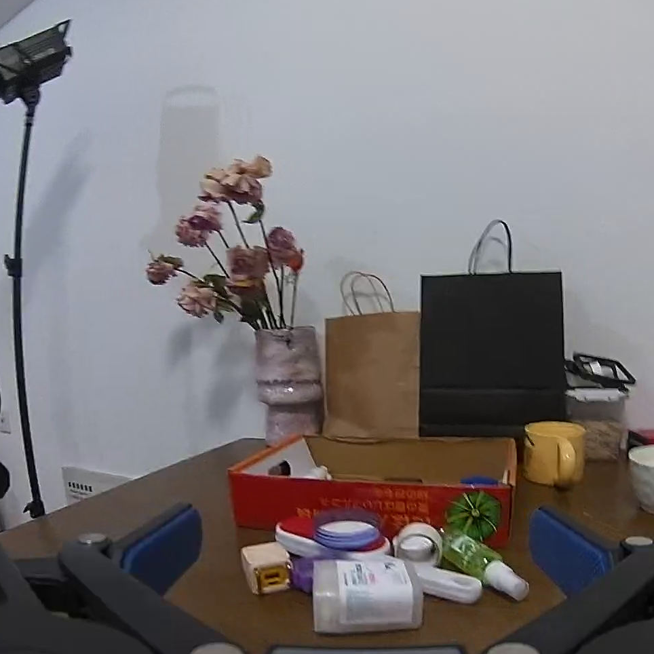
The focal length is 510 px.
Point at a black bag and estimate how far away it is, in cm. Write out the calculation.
Pixel: (492, 355)
Endpoints: (419, 332), (564, 334)
Span in pixels = √((564 - 419)² + (334 - 332)²) = 145 px
Actual span ≈ 25.4 cm
Depth = focal length · actual span / span in pixels = 510 · 25.4 / 145 = 89.3 cm
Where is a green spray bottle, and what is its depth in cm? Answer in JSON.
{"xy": [478, 562], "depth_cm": 43.4}
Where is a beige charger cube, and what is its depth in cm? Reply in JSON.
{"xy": [266, 568], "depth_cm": 43.2}
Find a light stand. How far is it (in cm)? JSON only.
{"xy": [17, 310], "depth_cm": 94.9}
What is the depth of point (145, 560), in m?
0.097
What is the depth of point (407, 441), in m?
0.760
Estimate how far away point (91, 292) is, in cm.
130.2
